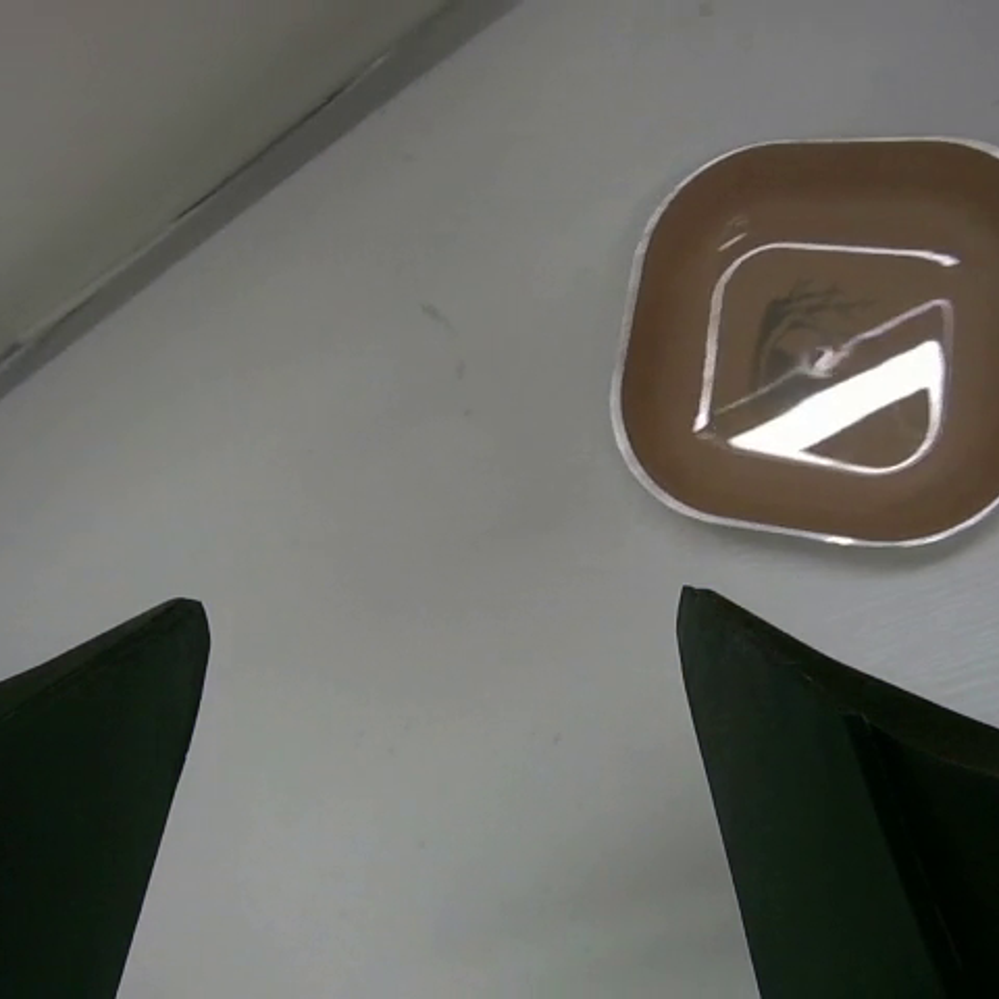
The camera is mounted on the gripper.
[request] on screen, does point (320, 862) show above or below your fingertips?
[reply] below
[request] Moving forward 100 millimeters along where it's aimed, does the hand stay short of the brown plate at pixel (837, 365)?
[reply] yes
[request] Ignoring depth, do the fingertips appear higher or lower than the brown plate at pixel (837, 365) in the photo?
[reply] lower
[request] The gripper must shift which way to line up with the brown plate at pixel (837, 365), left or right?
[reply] right
